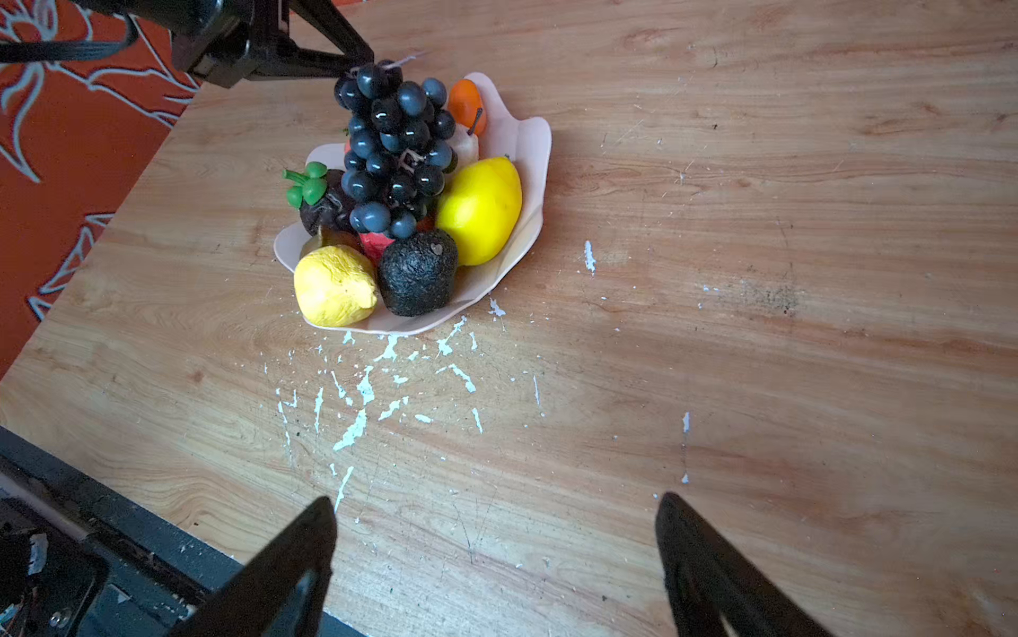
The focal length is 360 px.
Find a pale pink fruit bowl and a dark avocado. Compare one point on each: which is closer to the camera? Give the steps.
Pale pink fruit bowl: at (538, 143), depth ≈ 29.1 cm
Dark avocado: at (419, 273), depth ≈ 24.4 cm
Depths: 24.4 < 29.1
Answer: dark avocado
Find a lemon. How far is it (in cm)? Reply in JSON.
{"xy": [481, 207], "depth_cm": 27.0}
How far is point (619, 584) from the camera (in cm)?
21.9
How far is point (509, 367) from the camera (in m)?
0.290
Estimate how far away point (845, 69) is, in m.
0.307
